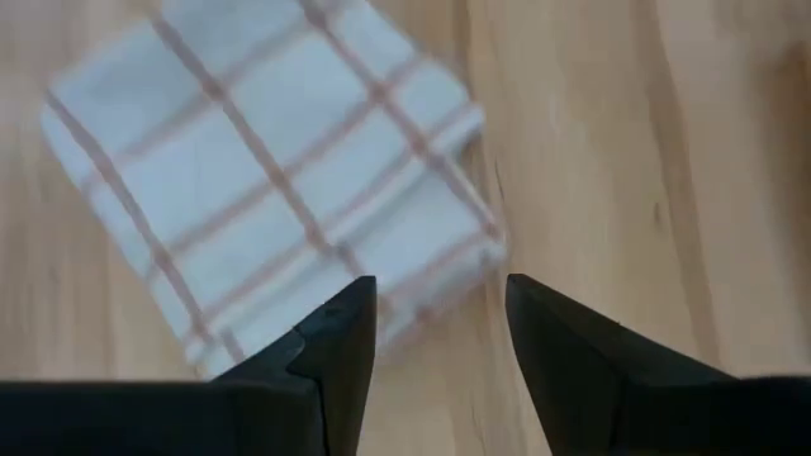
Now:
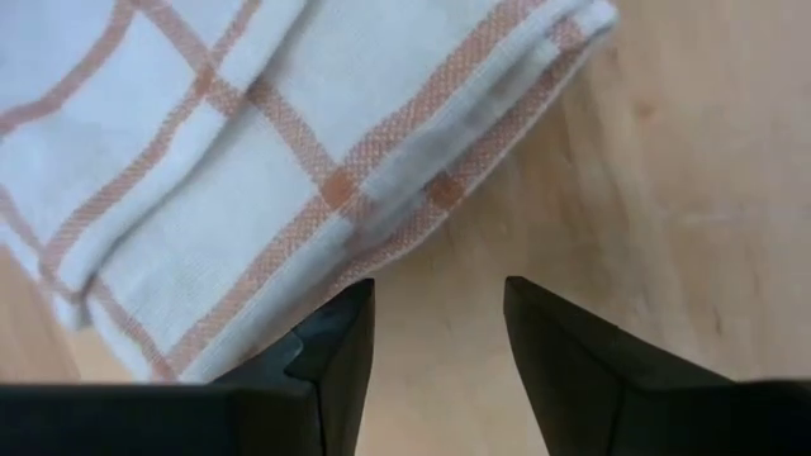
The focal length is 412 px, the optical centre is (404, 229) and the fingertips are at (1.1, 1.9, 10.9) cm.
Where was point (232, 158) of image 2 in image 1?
[313, 282]
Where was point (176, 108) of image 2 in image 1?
[293, 245]
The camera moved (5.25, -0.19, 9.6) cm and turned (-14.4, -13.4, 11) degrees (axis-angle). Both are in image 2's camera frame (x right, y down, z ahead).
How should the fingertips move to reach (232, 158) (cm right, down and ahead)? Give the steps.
In image 1: (313, 282)
Lens distortion: small
Without the rotation = (313, 282) rotated by (14.4, 13.4, -11) degrees = (412, 185)
Parallax in x = 412 - 232 = 180 px
Pixels from centre = 412 - 404 = 8 px
Depth = (focal length * move right - pixels from centre * move ahead) / parallax = (412 * 5.25 - 8 * 9.6) / 180 = (2163 - 76.8) / 180 = 2086.2 / 180 = 11.6 cm
Right of the camera = (x - centre x) * depth / focal length = (232 - 404) * 11.6 / 412 = -4.8 cm
Down from the camera = (y - centre y) * depth / focal length = (158 - 229) * 11.6 / 412 = -2.0 cm
Offset = (right, down, depth) - fingertips = (-4.8, -2.0, 11.6) - (1.1, 1.9, 10.9) = (-5.9, -3.9, 0.7) cm
Would closing now pinch that exact spot? no
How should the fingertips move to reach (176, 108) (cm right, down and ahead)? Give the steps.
In image 1: (293, 245)
Lens distortion: small
Without the rotation = (293, 245) rotated by (14.4, 13.4, -11) degrees = (386, 153)
Parallax in x = 386 - 176 = 210 px
Pixels from centre = 386 - 404 = -18 px
Depth = (focal length * move right - pixels from centre * move ahead) / parallax = (412 * 5.25 - (-18) * 9.6) / 210 = (2163 - (-172.8)) / 210 = 2335.8 / 210 = 11.1 cm
Right of the camera = (x - centre x) * depth / focal length = (176 - 404) * 11.1 / 412 = -6.1 cm
Down from the camera = (y - centre y) * depth / focal length = (108 - 229) * 11.1 / 412 = -3.3 cm
Offset = (right, down, depth) - fingertips = (-6.1, -3.3, 11.1) - (1.1, 1.9, 10.9) = (-7.2, -5.2, 0.2) cm
Would closing now pinch that exact spot? no
